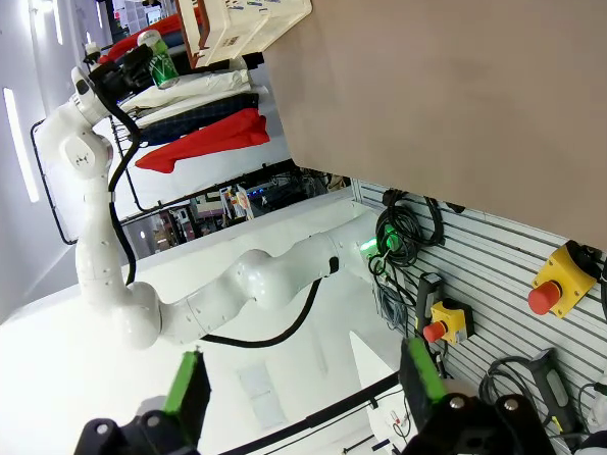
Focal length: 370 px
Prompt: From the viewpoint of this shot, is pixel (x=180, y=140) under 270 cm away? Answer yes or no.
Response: Yes.

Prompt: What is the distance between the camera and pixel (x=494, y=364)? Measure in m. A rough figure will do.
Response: Roughly 0.66 m.

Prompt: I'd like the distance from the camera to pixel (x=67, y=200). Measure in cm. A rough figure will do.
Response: Roughly 235 cm.

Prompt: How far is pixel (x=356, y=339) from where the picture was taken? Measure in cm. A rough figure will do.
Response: Roughly 127 cm.

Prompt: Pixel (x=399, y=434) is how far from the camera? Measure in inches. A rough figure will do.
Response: Roughly 42 in.

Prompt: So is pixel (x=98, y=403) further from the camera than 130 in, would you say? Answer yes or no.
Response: No.

